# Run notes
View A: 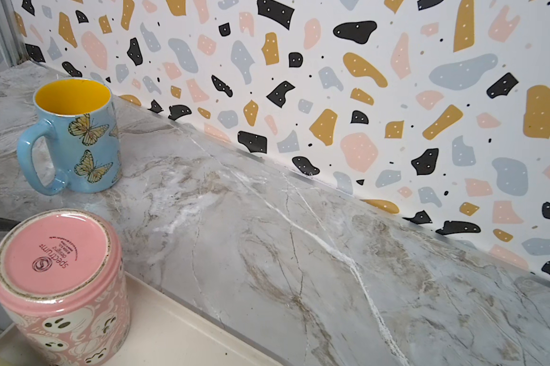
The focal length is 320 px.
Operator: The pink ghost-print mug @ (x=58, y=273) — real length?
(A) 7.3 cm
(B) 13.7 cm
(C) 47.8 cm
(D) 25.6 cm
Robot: B
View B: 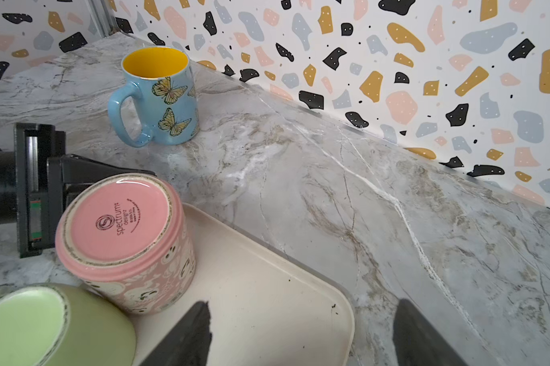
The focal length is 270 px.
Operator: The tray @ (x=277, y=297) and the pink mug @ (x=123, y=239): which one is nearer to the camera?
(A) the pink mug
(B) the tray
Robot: A
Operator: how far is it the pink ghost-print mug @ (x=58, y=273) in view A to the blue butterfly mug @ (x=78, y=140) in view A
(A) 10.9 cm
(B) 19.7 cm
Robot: B
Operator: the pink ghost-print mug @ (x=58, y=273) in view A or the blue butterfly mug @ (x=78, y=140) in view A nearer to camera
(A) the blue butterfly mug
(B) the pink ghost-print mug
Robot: B
